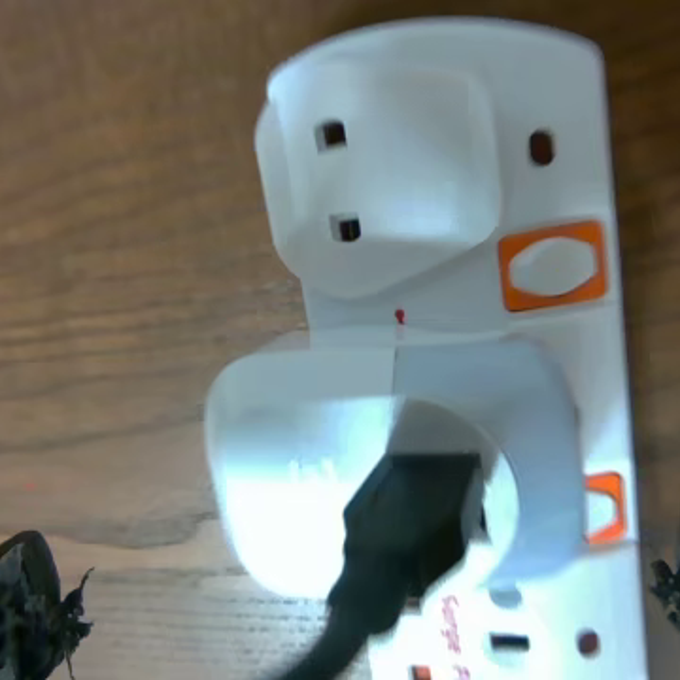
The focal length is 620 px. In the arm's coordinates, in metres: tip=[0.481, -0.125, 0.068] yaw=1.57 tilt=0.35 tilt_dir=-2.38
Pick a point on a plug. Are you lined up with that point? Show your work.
Plug: pixel (374, 131)
Where the gripper would land: (340, 561)
Error right in the picture ≈ -0.004 m
Error up in the picture ≈ 0.070 m
Picture right, in the arm's axes = (cos(yaw), sin(yaw)) = (cos(1.57), sin(1.57)) = (0.001, 1.000)
Picture up, in the arm's axes = (-sin(yaw), cos(yaw)) = (-1.000, 0.001)
Move = error right × picture right + error up × picture up = -0.004 × (0.001, 1.000) + 0.070 × (-1.000, 0.001) = (-0.070, -0.004) m
Target = tip + move = (0.481, -0.125) + (-0.070, -0.004) = (0.411, -0.129) m
Distance to move = √((-0.070)² + (-0.004)²) = 0.070 m
Lined up (within 0.02 m)? 0.070 ≥ 0.02, so no
